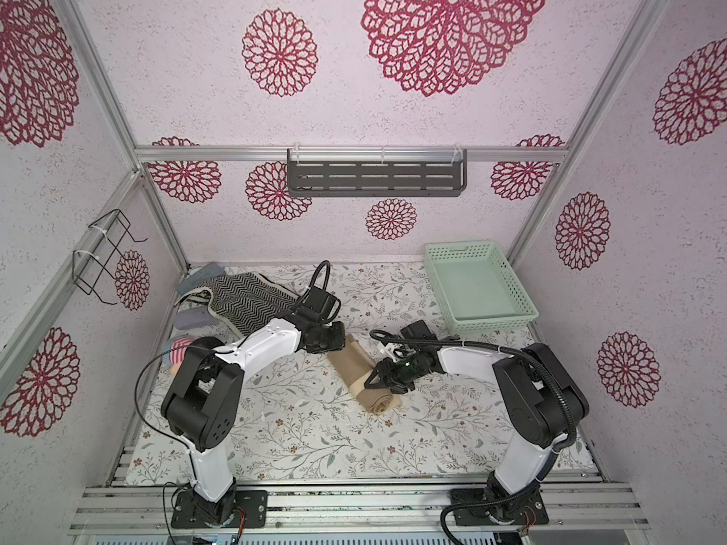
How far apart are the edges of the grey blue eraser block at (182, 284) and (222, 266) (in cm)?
14.6
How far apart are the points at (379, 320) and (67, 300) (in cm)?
79.1
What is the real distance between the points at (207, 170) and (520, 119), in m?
0.862
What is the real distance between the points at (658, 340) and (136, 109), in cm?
131.5
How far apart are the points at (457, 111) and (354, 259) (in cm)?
56.5
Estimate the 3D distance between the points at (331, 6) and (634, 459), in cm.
118.4
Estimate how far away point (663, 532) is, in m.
0.712
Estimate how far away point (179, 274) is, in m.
1.264
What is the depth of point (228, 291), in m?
1.128
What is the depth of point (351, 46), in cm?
77.2
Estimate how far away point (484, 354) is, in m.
0.599
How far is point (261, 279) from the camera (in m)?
1.178
